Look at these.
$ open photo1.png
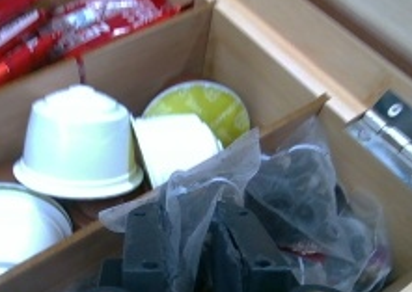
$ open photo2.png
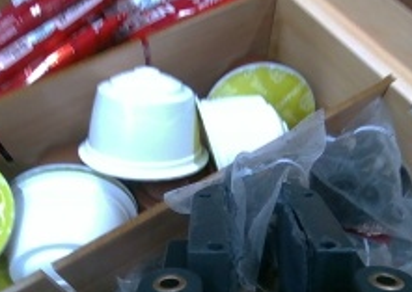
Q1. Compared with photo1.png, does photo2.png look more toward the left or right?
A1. Left

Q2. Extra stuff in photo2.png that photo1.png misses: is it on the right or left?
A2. Left

